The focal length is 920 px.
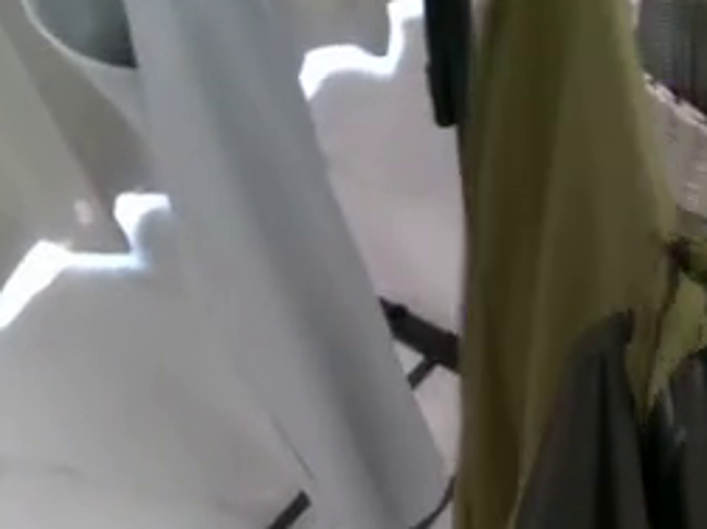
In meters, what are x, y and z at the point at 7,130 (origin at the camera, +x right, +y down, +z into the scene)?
(-0.428, -0.165, 1.315)

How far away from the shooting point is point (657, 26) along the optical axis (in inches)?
51.01

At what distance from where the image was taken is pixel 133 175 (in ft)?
4.85

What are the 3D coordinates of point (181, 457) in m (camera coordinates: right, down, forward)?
(-0.213, 0.250, 1.231)

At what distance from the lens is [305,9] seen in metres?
1.64

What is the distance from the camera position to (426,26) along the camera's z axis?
2.739ft

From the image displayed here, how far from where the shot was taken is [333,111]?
1.66m

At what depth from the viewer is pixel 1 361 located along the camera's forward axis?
1394 mm

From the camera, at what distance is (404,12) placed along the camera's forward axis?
178.5 cm

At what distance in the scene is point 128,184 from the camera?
4.841 feet

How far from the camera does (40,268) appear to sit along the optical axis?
1.46m
